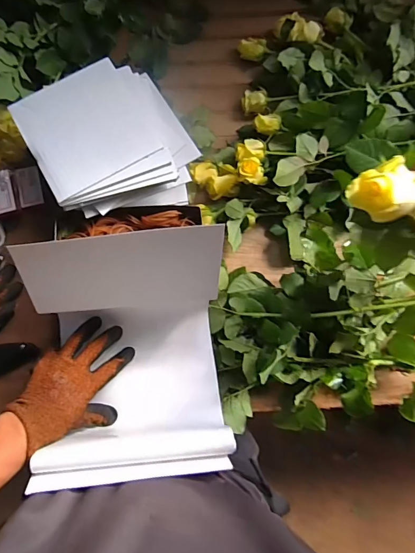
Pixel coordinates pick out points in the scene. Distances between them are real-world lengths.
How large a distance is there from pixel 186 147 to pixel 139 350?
29.3cm

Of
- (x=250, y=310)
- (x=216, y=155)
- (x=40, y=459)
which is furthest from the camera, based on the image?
(x=216, y=155)

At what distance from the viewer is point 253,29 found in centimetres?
65.4

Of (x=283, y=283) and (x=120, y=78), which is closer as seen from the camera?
(x=120, y=78)

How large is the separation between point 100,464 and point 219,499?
12.9 centimetres

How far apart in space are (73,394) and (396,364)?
44.6cm

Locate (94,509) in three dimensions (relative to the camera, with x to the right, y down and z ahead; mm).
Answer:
(-108, 208, 341)

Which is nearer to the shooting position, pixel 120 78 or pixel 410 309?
pixel 120 78

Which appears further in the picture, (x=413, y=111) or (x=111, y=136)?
(x=413, y=111)

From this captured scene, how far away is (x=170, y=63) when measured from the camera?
625 mm

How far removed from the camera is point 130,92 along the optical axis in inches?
18.56

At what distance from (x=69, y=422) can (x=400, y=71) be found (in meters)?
0.708

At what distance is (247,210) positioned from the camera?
58.9cm

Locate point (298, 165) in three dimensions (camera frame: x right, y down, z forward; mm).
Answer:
(127, -170, 559)

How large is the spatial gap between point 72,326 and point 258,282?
0.917 ft

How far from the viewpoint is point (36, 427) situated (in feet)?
1.263

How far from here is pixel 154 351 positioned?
1.677 feet

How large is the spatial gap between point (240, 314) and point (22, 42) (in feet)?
1.679

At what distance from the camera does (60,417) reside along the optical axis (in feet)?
1.333

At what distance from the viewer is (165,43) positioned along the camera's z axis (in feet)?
2.067

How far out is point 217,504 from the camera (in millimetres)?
369

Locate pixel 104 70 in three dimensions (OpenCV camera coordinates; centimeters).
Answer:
(-14.5, -29.0, 46.2)

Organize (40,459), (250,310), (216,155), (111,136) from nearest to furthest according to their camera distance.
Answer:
(40,459), (111,136), (250,310), (216,155)
